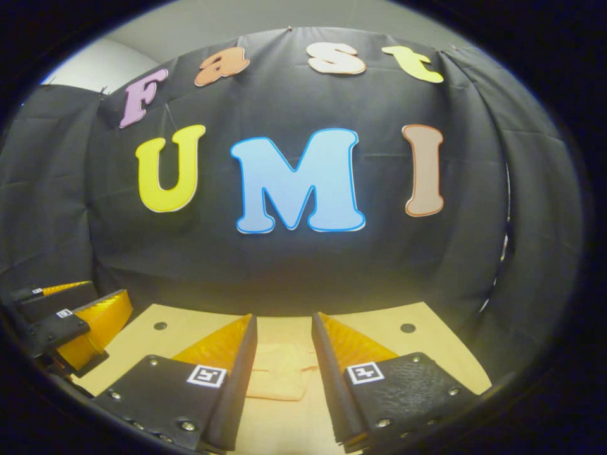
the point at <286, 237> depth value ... 65.1 cm
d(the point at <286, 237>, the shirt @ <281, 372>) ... 46.2 cm
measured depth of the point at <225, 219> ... 65.3 cm
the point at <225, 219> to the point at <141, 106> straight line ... 85.2 cm
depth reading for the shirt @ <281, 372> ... 38.8 cm
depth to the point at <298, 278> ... 67.3 cm
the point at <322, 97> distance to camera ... 57.6 cm
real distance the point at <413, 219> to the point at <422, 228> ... 5.0 cm
